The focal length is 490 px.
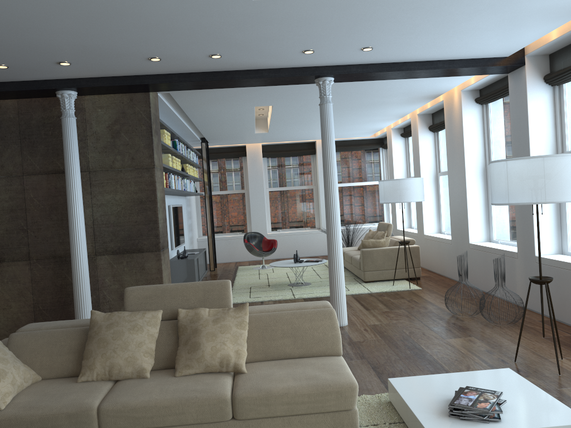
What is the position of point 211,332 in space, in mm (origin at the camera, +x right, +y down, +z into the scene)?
(-508, 812, 3375)

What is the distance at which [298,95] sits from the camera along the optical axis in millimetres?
7075

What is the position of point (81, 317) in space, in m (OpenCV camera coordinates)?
(-2.31, 1.18, 5.60)

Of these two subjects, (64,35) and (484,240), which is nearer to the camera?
(64,35)

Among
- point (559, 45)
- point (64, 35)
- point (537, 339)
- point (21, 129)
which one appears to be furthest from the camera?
point (21, 129)

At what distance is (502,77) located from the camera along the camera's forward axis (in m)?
6.74

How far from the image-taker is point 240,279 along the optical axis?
9.69 metres

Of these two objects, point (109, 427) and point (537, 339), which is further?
point (537, 339)

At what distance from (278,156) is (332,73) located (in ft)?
24.5

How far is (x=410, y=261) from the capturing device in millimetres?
8439

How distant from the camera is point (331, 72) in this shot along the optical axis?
18.3 ft

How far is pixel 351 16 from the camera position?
161 inches

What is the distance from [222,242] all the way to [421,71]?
8.07m

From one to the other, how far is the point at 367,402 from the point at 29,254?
438cm

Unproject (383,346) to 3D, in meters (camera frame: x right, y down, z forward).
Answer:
(0.97, 1.32, 4.90)

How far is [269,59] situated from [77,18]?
6.57 ft

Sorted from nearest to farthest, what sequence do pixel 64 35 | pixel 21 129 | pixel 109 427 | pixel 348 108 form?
pixel 109 427, pixel 64 35, pixel 21 129, pixel 348 108

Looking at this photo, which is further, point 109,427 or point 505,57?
point 505,57

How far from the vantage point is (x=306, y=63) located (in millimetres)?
5440

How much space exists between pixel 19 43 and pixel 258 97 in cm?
338

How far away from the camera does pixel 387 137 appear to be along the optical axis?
11.7 metres

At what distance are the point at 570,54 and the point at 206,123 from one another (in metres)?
5.84

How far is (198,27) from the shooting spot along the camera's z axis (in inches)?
162
